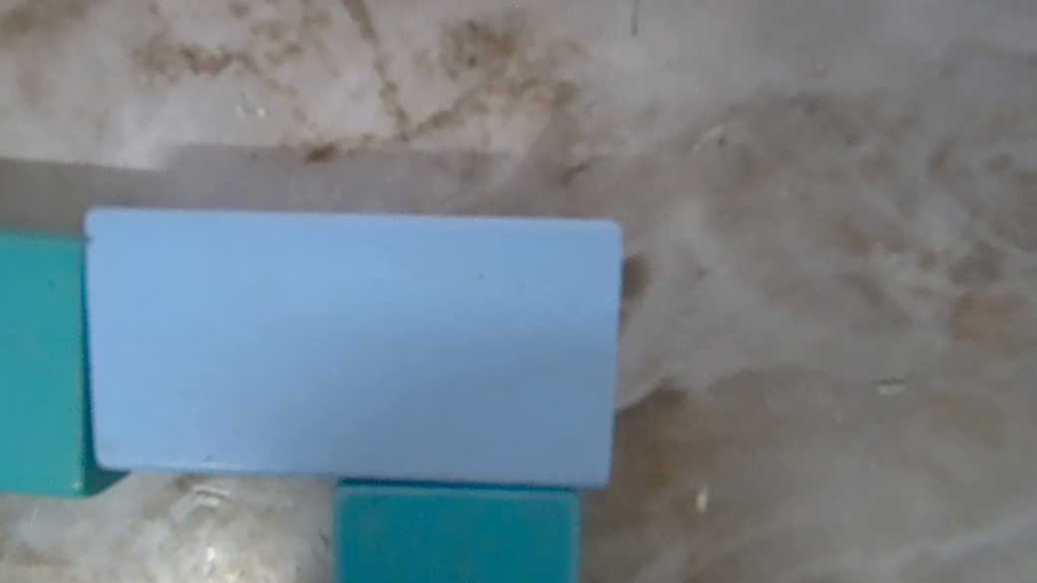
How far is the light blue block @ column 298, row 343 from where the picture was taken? 7.6 cm.
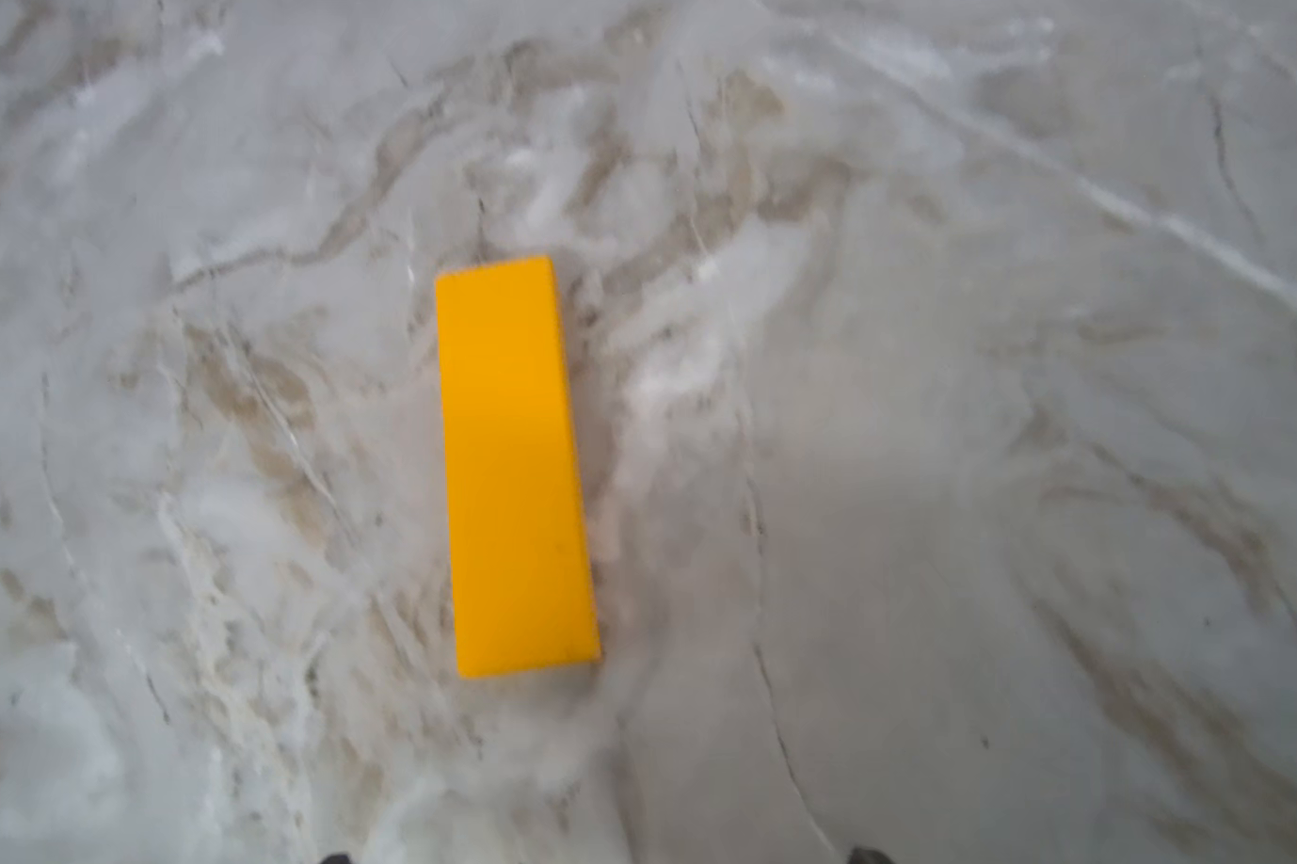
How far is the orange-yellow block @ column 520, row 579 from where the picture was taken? 13.4 cm.
